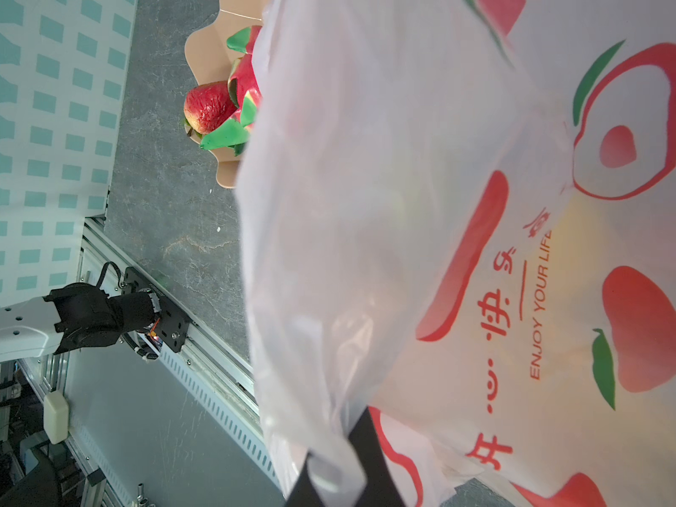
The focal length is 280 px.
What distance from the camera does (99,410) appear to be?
0.698m

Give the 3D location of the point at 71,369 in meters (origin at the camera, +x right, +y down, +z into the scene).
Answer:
(-0.681, 0.278, 0.760)

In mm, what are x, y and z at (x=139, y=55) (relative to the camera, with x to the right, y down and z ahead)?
(-371, -349, 533)

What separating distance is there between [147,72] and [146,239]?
29.0 centimetres

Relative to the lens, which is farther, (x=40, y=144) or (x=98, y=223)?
(x=98, y=223)

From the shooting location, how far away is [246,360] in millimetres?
448

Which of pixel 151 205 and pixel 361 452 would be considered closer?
pixel 361 452

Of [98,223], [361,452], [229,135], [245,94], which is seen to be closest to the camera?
[361,452]

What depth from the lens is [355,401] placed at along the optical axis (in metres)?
0.081

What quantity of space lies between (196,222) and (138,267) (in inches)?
7.78

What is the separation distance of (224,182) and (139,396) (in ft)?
1.680

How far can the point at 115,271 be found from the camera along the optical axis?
60.3 centimetres

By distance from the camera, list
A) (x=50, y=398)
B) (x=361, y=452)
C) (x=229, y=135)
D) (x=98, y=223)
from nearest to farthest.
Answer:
(x=361, y=452) < (x=229, y=135) < (x=98, y=223) < (x=50, y=398)

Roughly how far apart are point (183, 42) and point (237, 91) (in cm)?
28.6

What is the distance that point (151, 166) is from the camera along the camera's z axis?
1.761 feet

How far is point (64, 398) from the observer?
0.788 m

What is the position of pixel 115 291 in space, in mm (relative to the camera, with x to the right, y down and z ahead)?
(-469, 75, 620)

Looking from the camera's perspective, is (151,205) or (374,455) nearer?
(374,455)

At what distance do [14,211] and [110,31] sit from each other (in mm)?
387

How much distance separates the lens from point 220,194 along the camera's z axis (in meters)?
0.451

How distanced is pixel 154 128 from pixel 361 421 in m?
0.621

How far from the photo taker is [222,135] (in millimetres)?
341

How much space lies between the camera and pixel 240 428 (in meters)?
0.464
